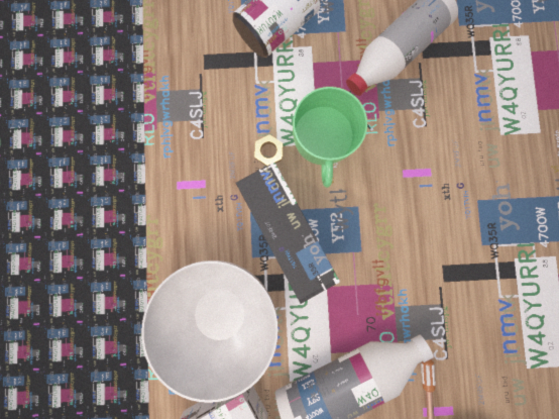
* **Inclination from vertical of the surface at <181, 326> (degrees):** 53°
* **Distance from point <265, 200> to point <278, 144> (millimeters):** 103 millimeters
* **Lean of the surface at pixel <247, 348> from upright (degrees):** 49°
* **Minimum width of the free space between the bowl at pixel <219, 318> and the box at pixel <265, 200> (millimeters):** 30 millimeters
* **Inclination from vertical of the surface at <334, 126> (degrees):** 90°
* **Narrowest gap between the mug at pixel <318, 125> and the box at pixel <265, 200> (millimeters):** 39 millimeters
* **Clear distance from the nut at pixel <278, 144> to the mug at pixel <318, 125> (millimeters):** 17 millimeters
